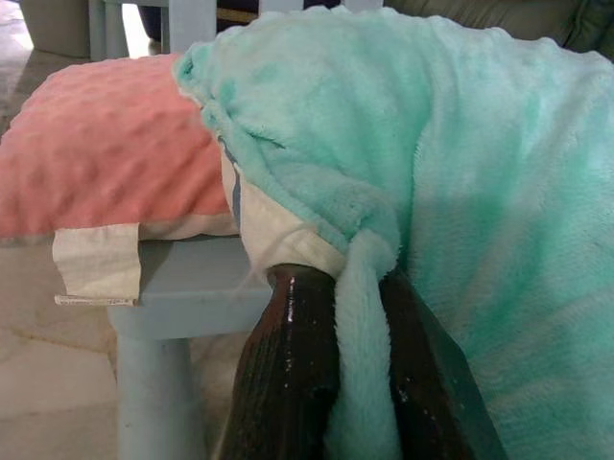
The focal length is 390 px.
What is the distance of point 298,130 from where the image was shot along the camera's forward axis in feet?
0.33

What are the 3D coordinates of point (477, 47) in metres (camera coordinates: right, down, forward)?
(0.057, -0.064, 0.134)

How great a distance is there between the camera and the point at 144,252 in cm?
25.6

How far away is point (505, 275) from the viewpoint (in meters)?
0.10

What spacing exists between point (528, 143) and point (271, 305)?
93 millimetres

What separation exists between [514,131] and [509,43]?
48 millimetres

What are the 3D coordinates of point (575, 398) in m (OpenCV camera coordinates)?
(0.054, 0.034, 0.080)

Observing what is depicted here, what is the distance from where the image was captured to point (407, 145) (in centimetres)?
11.1

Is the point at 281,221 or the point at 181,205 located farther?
the point at 181,205

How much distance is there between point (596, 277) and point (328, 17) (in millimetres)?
109

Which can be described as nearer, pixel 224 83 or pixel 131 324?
pixel 224 83

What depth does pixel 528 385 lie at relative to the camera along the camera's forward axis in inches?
3.31

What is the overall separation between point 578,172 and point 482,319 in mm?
52

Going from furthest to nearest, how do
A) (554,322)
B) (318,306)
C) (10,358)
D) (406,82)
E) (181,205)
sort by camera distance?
(10,358) → (181,205) → (406,82) → (554,322) → (318,306)

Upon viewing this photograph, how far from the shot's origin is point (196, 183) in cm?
23.6

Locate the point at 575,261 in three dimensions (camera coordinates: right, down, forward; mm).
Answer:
(65, 7, 97)

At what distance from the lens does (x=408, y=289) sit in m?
0.07

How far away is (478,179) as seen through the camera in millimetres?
109

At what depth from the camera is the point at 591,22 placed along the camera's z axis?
83.8 cm

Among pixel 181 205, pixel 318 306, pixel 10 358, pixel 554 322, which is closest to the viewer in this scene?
pixel 318 306

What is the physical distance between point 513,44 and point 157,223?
0.21 metres

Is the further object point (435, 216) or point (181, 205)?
point (181, 205)

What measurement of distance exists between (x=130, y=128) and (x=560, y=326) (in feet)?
0.81
